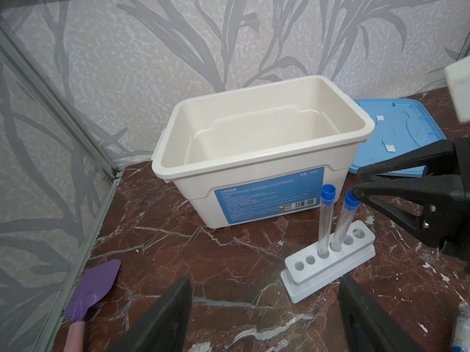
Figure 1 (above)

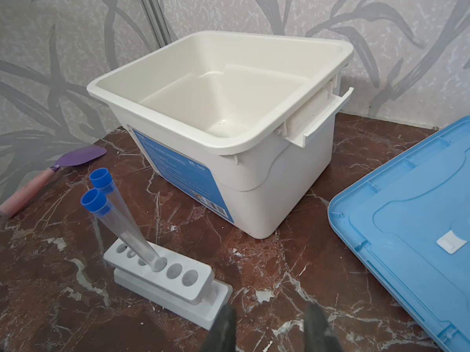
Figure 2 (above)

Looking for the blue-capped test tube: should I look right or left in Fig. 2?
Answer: left
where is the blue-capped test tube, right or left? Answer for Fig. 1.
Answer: right
